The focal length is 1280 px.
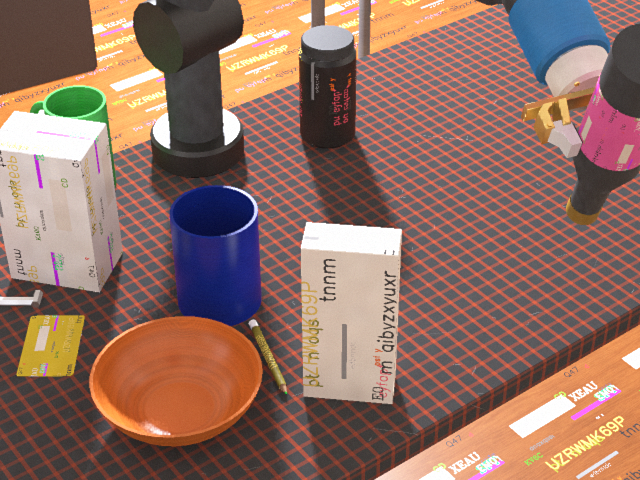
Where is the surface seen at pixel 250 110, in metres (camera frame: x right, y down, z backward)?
(-0.086, -0.160, -1.581)

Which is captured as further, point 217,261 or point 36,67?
point 36,67

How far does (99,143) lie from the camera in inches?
49.22

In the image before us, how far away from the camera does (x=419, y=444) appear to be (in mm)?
1166

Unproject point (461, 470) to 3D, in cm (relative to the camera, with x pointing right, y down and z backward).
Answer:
(22.8, 37.2, -206.4)

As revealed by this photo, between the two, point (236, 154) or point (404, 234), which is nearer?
point (404, 234)

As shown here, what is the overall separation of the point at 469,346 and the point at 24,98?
1949mm

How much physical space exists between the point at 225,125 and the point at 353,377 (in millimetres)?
437

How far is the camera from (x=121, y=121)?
2878 mm

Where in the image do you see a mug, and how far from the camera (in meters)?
(216, 262), 1.217 meters

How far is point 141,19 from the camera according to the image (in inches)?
54.39

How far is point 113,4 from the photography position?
331.3 cm

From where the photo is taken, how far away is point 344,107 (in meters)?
1.48

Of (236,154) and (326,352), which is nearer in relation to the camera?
(326,352)

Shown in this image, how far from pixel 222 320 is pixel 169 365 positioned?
0.08 metres

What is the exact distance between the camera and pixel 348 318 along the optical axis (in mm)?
1125

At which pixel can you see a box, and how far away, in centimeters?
(350, 311), 111.9 centimeters

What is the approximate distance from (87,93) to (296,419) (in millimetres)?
472

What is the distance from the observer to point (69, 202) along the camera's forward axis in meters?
1.24
